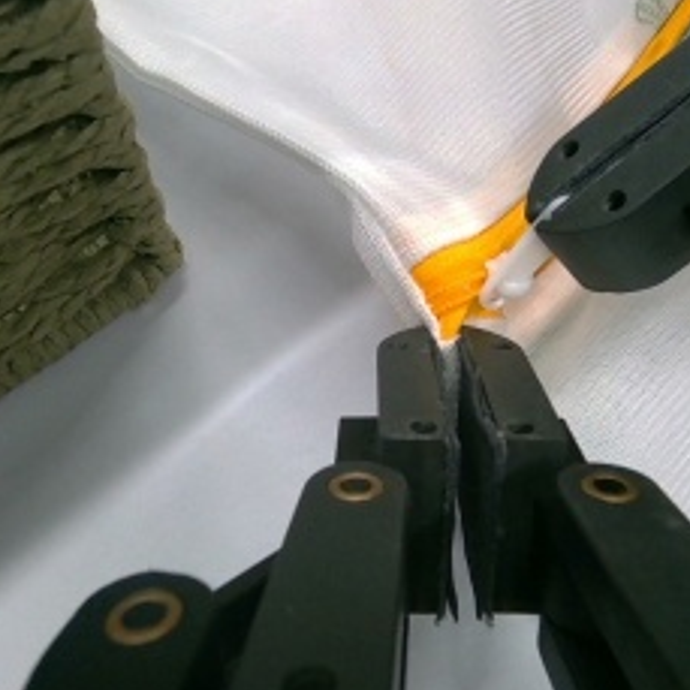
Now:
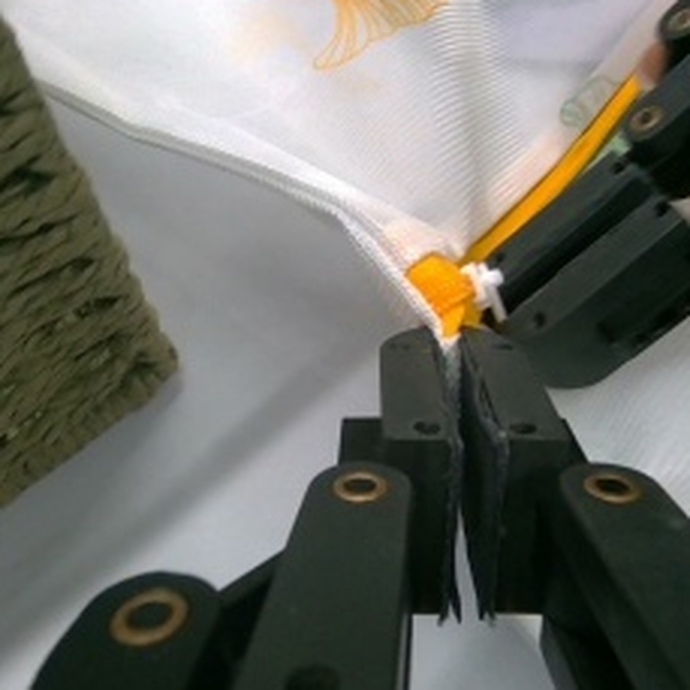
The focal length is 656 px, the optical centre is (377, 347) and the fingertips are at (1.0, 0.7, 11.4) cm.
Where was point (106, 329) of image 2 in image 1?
[106, 208]
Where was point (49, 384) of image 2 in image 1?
[38, 270]
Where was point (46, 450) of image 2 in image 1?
[33, 348]
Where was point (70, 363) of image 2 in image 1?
[62, 247]
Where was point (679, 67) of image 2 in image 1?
out of view
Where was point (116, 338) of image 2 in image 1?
[115, 221]
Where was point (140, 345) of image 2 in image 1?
[143, 230]
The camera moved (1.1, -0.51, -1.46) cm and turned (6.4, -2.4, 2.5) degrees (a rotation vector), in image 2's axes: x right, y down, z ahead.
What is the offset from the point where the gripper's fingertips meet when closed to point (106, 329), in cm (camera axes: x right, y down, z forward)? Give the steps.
In image 1: (106, 208)
Lens distortion: small
Without the rotation = (106, 208) rotated by (-6.4, 2.4, -2.5) degrees = (138, 296)
Disparity in y = 296 - 329 = -33 px
Pixels from centre = 296 - 347 = -51 px
Depth = (focal length · move down - pixels from centre · move ahead) / disparity = (656 · (-0.51) - (-51) · (-1.46)) / (-33) = (-334.56 - 74.46) / (-33) = -409.02 / (-33) = 12.4 cm
Right of the camera = (x - centre x) · depth / focal length = (106 - 377) · 12.4 / 656 = -5.1 cm
Down from the camera = (y - centre y) · depth / focal length = (329 - 347) · 12.4 / 656 = -0.3 cm
Offset = (right, down, depth) - fingertips = (-5.1, -0.3, 12.4) - (1.0, 0.7, 11.4) = (-6.1, -1.0, 1.0) cm
Between the fingers? no
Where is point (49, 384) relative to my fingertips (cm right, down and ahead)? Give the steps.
In image 1: (38, 270)
Lens distortion: small
Without the rotation = (38, 270) rotated by (-6.4, 2.4, -2.5) degrees = (72, 358)
Disparity in y = 358 - 384 = -26 px
Pixels from centre = 358 - 347 = 11 px
Depth = (focal length · move down - pixels from centre · move ahead) / disparity = (656 · (-0.51) - 11 · (-1.46)) / (-26) = (-334.56 - (-16.06)) / (-26) = -318.5 / (-26) = 12.2 cm
Right of the camera = (x - centre x) · depth / focal length = (49 - 377) · 12.2 / 656 = -6.1 cm
Down from the camera = (y - centre y) · depth / focal length = (384 - 347) · 12.2 / 656 = 0.7 cm
Offset = (right, down, depth) - fingertips = (-6.1, 0.7, 12.2) - (1.0, 0.7, 11.4) = (-7.1, 0.0, 0.8) cm
Between the fingers? no
